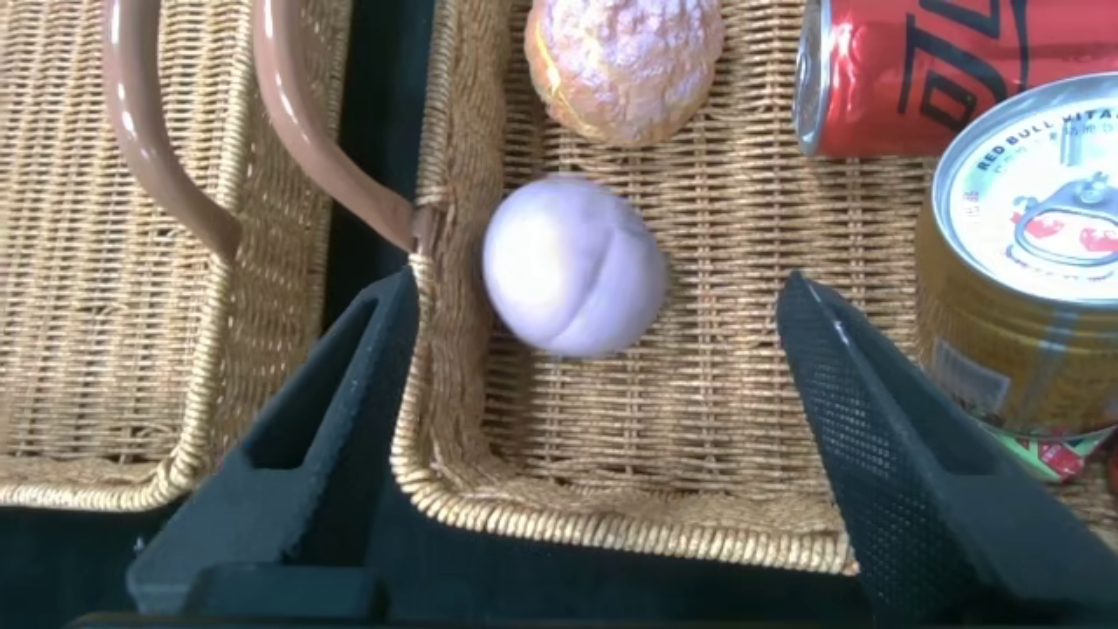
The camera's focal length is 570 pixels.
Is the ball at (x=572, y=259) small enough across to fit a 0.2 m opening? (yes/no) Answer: yes
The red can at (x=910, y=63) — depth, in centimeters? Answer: 17.3 cm
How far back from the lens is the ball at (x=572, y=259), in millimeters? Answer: 188 mm
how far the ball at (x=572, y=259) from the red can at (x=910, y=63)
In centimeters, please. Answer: 12.1 cm
